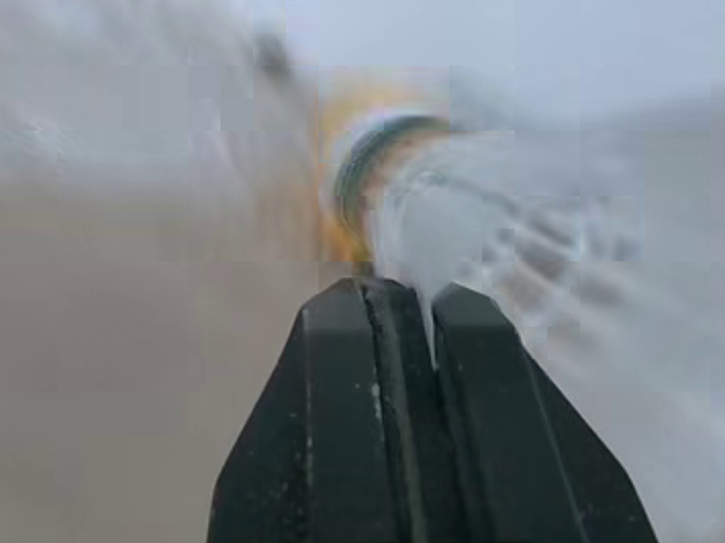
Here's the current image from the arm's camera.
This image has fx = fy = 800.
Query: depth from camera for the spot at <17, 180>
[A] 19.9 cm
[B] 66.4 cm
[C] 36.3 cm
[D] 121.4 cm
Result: C
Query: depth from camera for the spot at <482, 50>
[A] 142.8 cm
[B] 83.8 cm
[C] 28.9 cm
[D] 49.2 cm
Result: D
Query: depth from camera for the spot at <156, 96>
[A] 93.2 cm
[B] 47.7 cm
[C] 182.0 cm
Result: B
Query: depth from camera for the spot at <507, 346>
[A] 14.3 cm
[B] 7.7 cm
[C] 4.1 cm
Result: B
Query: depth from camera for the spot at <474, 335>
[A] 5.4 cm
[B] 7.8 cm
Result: B
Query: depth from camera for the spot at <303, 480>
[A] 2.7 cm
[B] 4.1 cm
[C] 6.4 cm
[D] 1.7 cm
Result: C
